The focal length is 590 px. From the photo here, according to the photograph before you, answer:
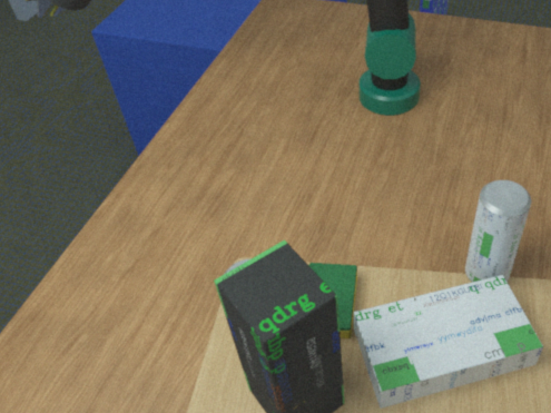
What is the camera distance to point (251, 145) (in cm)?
90.1

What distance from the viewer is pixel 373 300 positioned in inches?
26.73

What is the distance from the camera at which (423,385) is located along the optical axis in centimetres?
57.0

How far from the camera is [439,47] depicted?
3.399 ft

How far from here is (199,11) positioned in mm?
1773

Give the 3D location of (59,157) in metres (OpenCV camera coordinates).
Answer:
(-0.766, -0.173, 2.261)

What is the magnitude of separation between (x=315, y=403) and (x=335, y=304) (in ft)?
0.46

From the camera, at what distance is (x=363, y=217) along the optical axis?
0.77m

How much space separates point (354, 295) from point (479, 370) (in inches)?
6.39

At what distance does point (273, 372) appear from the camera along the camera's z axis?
470 mm

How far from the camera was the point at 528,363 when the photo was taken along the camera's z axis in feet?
1.93

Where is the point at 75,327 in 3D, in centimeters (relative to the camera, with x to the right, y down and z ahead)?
(-22.6, 13.9, 70.8)

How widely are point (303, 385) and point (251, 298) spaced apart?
4.23 inches

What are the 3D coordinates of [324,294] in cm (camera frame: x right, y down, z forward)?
(3.9, 6.9, 46.0)

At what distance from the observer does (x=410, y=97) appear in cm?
89.5

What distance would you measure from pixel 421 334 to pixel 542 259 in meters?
0.21

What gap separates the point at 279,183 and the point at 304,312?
40.3 centimetres
